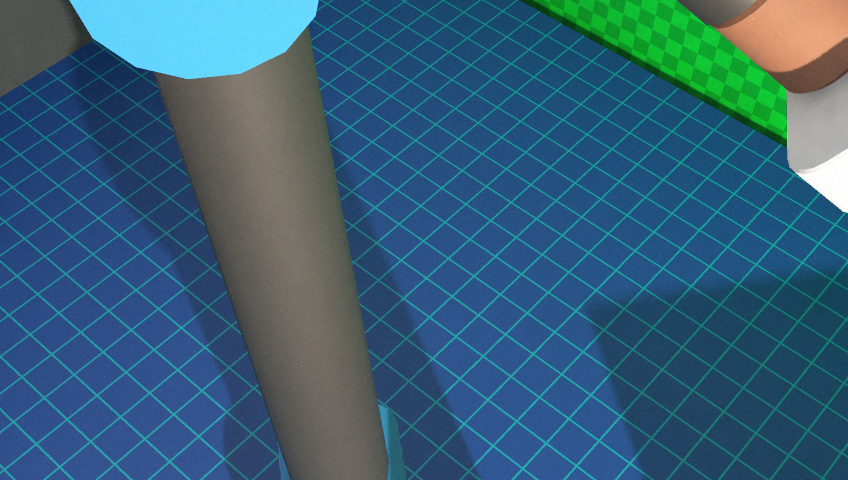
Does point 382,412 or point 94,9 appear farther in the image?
point 382,412

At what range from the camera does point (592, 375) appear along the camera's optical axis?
70.9 centimetres

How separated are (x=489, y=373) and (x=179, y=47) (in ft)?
1.515

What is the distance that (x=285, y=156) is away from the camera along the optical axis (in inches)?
12.98

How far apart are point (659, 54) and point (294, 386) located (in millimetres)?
557

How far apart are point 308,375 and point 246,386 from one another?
295mm

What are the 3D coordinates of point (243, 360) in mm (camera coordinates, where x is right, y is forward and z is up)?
(-113, 713, -75)

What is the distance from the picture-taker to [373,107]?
857mm

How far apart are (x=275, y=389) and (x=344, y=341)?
1.45 inches

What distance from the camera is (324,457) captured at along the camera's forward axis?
46.5 centimetres

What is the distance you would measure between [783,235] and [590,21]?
24.7 centimetres

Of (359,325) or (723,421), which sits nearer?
(359,325)

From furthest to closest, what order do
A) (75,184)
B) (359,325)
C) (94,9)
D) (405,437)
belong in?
1. (75,184)
2. (405,437)
3. (359,325)
4. (94,9)

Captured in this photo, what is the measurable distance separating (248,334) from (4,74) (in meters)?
0.534

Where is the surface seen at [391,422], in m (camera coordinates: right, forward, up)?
(-0.016, 0.545, -0.087)

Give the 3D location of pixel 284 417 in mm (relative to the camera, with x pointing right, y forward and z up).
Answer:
(-54, 444, -69)

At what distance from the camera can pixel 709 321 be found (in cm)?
73.6

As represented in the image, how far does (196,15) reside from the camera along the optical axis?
0.271 metres

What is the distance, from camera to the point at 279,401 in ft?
1.427

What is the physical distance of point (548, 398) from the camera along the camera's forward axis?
0.698 m

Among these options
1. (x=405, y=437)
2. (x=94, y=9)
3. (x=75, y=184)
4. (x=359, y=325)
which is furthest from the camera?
(x=75, y=184)

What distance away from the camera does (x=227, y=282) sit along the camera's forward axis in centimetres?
38.4

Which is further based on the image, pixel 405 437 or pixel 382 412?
pixel 405 437
